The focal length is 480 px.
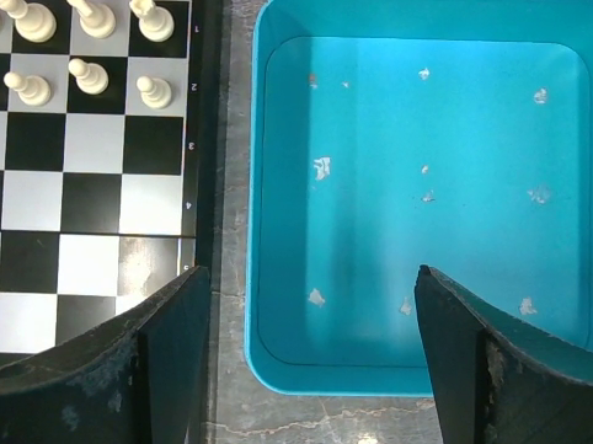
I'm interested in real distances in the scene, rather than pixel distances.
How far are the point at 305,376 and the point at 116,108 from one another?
17.0 centimetres

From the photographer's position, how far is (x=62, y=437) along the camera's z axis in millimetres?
64

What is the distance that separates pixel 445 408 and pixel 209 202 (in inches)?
7.10

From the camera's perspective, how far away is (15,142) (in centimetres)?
26.0

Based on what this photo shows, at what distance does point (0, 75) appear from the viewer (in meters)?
0.261

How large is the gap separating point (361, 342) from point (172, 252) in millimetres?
112

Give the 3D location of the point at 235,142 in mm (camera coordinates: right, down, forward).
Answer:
(-34, -45, 272)

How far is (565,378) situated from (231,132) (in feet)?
0.762

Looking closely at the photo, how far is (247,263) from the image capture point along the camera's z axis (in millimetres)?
210

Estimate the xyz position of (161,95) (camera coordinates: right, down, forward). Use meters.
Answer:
(-0.070, -0.066, 0.251)

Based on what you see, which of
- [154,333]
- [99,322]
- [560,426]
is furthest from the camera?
[99,322]

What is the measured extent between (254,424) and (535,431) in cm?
22.2

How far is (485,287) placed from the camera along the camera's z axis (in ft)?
0.856

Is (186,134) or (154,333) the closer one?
(154,333)

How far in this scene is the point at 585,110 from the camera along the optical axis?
0.261 meters

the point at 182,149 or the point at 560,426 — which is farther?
the point at 182,149

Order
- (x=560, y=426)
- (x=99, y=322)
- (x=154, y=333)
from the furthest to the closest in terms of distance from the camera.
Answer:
1. (x=99, y=322)
2. (x=154, y=333)
3. (x=560, y=426)

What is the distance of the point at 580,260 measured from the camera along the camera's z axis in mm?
259

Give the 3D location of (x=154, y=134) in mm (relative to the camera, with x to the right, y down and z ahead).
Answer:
(-75, -46, 258)

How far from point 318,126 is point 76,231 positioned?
0.462 feet

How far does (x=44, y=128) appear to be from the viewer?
0.260 m

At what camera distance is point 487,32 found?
0.828ft
